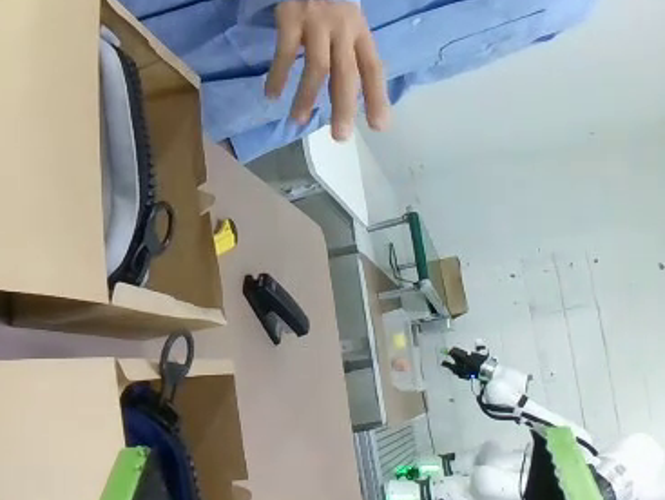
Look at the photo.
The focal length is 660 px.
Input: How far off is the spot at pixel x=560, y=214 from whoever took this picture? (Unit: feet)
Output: 12 ft
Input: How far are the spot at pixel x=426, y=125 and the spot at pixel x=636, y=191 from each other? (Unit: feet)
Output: 4 ft
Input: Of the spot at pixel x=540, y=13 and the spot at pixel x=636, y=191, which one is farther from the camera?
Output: the spot at pixel x=636, y=191
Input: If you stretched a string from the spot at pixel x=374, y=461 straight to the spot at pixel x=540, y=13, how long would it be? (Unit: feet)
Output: 5 ft
